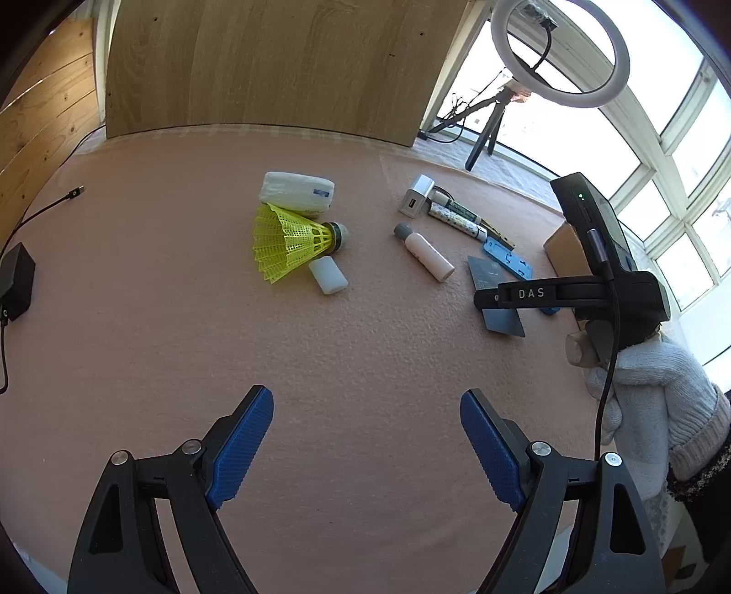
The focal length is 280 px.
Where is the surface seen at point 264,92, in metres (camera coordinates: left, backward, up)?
(0.154, -0.306, 0.328)

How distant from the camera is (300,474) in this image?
153mm

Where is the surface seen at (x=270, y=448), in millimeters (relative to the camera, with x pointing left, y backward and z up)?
(61, -157, -87)

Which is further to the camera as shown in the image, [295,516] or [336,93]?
[336,93]

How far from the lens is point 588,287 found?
13.7 cm

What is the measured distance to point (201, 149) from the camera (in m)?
0.28

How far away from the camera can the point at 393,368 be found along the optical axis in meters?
0.21

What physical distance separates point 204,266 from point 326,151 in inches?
9.68

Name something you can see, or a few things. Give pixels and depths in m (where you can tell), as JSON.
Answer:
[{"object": "black adapter", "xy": [16, 281]}, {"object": "small white tube", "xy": [328, 274], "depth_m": 0.222}, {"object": "ring light", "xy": [562, 50]}, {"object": "yellow shuttlecock", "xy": [293, 240], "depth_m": 0.188}, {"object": "tissue pack", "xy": [297, 192], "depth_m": 0.192}]

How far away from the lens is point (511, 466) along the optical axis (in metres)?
0.07

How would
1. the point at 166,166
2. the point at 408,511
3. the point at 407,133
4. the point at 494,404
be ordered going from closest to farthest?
the point at 408,511 → the point at 494,404 → the point at 166,166 → the point at 407,133

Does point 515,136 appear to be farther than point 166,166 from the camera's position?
Yes

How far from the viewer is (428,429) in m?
0.19

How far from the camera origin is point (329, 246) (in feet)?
0.77

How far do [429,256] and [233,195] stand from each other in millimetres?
211

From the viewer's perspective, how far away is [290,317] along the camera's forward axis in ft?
0.68

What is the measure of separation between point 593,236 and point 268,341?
239 mm

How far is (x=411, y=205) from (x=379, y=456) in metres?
0.26
